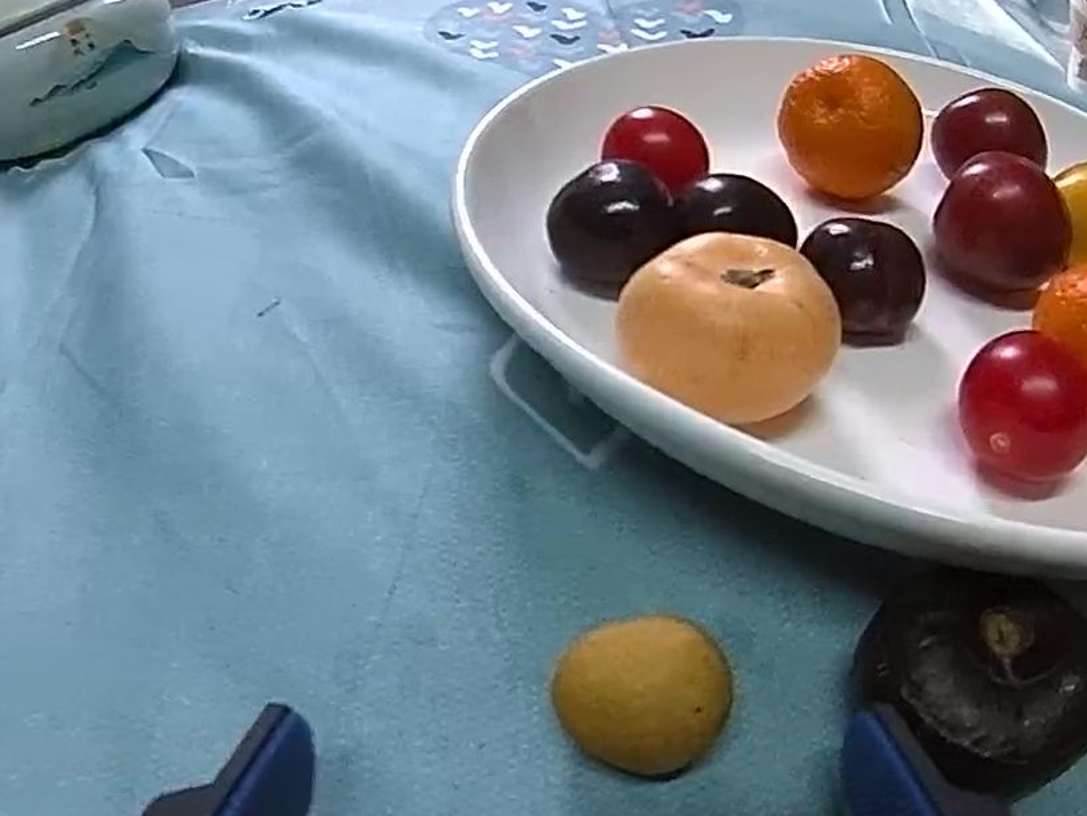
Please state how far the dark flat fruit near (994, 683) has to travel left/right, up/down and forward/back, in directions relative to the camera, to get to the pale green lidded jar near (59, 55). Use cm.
left by 31.9 cm; up by 24.5 cm; forward by 18.6 cm
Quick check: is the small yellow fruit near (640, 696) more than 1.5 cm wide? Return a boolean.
true
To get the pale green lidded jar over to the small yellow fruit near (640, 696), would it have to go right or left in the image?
right
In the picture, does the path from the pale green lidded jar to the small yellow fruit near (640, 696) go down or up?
down
